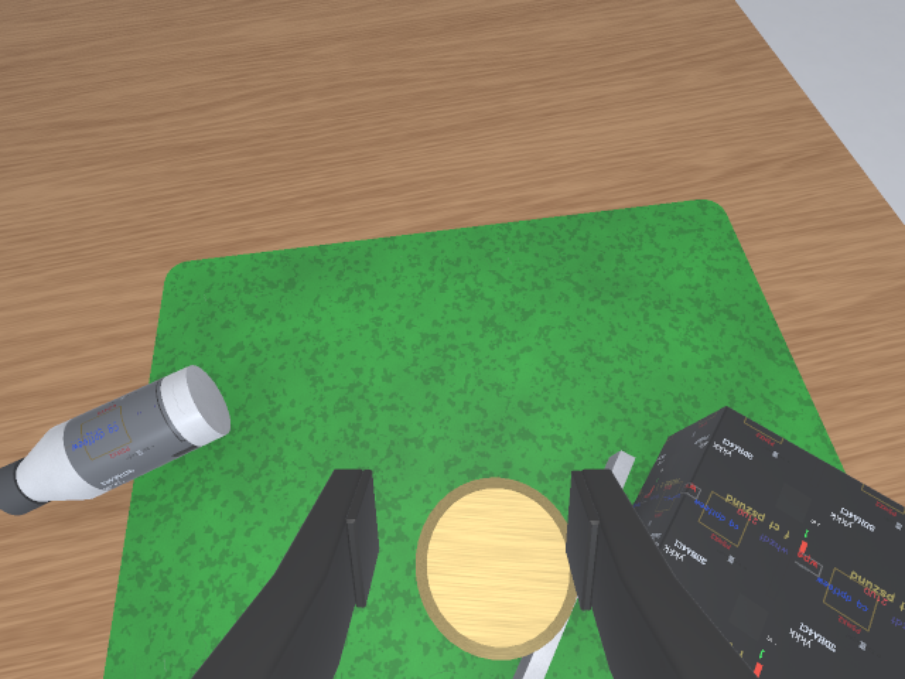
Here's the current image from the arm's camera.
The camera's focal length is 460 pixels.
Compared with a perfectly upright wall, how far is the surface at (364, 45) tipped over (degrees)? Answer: 90
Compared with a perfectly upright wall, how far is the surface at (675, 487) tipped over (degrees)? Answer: 0
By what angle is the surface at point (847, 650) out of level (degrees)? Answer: 0
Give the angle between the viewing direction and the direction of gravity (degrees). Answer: 24
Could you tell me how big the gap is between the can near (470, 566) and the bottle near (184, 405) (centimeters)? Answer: 14.4
